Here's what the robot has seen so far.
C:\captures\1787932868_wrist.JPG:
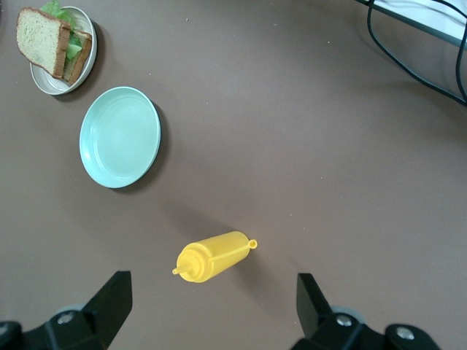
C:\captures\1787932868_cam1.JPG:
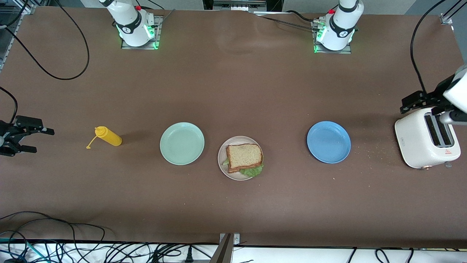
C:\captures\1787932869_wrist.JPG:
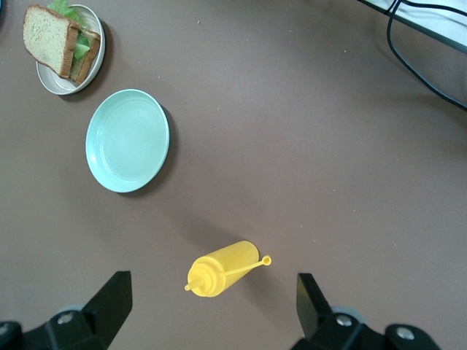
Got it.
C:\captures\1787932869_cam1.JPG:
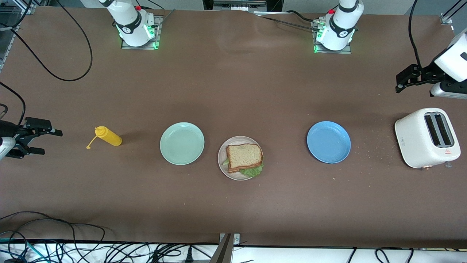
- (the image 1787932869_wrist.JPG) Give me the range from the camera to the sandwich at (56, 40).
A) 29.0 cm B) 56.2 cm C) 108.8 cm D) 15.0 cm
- B)
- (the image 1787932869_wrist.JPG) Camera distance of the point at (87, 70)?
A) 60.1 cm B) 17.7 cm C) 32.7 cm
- A)
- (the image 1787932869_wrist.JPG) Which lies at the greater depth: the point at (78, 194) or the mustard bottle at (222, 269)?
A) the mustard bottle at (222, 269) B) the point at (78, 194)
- B)
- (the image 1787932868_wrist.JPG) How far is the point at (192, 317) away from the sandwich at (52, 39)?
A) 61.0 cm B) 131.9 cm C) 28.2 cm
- A)
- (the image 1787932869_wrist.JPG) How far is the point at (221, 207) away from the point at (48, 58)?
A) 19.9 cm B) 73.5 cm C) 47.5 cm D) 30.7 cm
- C)
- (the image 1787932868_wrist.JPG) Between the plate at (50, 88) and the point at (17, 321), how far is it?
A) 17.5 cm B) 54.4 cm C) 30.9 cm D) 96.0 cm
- B)
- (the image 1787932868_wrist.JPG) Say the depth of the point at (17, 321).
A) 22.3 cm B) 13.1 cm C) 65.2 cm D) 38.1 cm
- C)
